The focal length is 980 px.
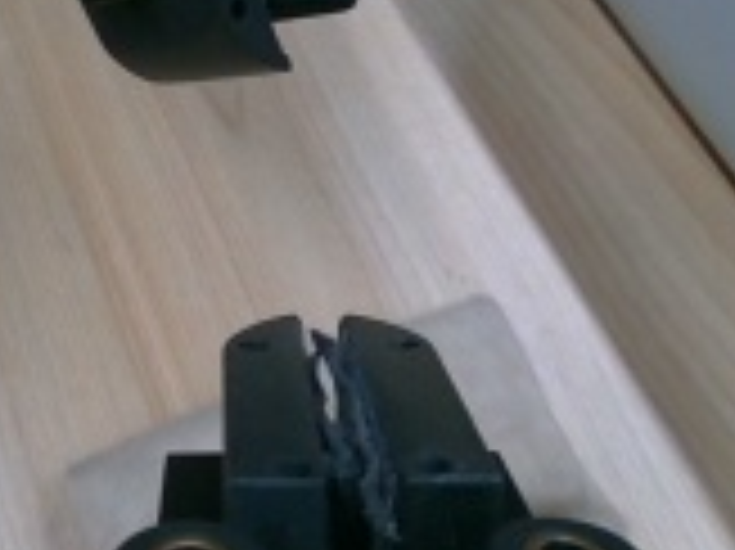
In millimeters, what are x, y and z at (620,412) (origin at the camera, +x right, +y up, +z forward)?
(49, -28, 202)

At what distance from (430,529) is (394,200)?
0.160 m

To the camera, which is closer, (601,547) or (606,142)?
(601,547)

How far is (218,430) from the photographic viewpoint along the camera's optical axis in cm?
19.1

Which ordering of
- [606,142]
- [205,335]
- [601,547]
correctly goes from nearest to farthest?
[601,547], [205,335], [606,142]

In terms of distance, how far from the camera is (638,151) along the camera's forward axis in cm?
23.2

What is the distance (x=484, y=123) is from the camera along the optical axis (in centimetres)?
23.2

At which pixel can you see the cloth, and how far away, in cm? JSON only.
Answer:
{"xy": [128, 466], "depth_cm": 18.5}

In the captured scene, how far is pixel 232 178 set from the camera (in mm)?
219

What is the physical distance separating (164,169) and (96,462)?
6.9cm

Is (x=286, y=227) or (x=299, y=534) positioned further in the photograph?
(x=286, y=227)

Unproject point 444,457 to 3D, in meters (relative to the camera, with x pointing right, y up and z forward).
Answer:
(0.005, -0.012, 0.066)

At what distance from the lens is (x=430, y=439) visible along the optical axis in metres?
0.068

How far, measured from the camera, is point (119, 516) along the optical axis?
0.591 feet

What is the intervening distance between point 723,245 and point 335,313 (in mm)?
85

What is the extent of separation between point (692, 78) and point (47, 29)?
148 millimetres

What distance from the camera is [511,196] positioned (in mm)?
224

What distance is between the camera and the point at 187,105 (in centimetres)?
22.7
